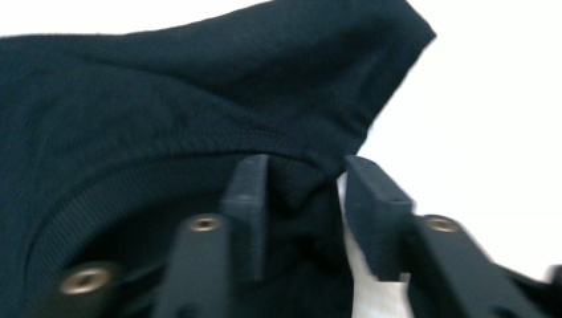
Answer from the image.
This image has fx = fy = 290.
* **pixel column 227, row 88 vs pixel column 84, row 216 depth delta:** 30 mm
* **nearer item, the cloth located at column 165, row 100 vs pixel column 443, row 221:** pixel column 443, row 221
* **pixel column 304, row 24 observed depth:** 125 mm
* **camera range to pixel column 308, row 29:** 124 mm
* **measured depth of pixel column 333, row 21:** 128 mm
